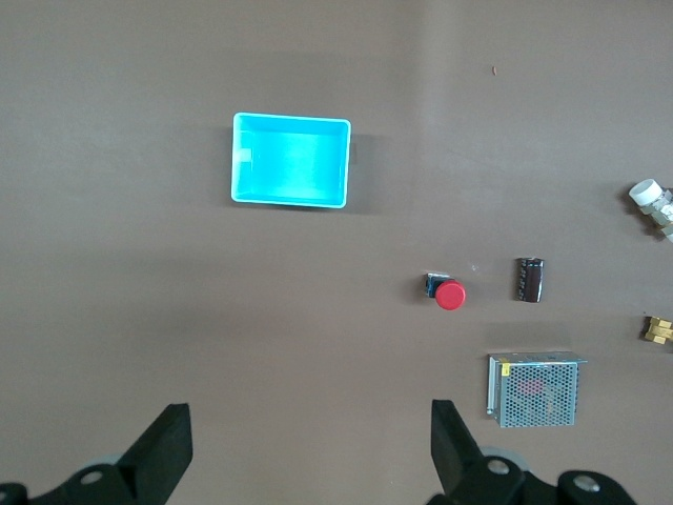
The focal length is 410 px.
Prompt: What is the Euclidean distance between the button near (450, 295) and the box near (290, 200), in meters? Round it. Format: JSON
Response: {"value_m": 0.25}

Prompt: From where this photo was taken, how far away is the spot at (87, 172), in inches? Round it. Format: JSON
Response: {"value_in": 23}

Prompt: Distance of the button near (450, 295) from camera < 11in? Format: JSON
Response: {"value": false}

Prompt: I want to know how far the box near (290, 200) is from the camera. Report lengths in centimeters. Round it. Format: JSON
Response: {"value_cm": 55}

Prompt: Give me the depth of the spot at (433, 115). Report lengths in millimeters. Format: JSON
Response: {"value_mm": 565}

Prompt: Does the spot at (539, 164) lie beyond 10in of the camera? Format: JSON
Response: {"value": true}

